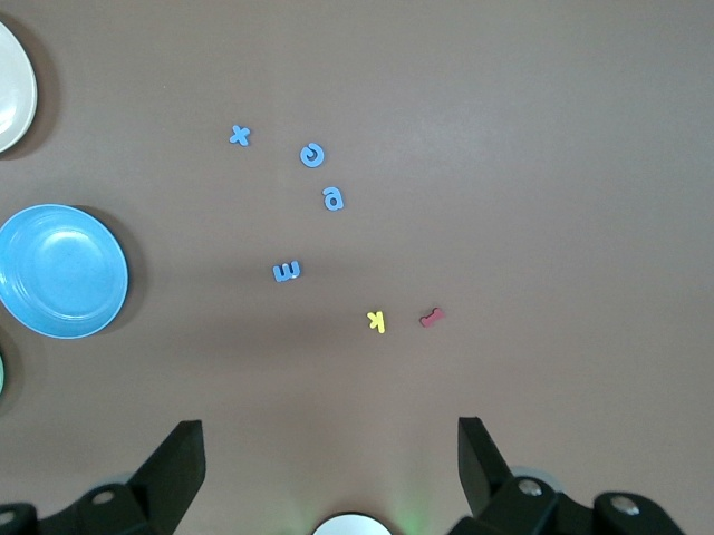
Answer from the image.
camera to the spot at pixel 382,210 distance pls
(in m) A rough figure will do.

approximately 0.62 m

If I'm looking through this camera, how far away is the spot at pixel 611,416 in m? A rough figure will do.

approximately 0.67 m

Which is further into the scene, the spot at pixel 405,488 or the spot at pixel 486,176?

the spot at pixel 405,488

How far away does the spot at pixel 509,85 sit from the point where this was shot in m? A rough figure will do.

approximately 0.58 m

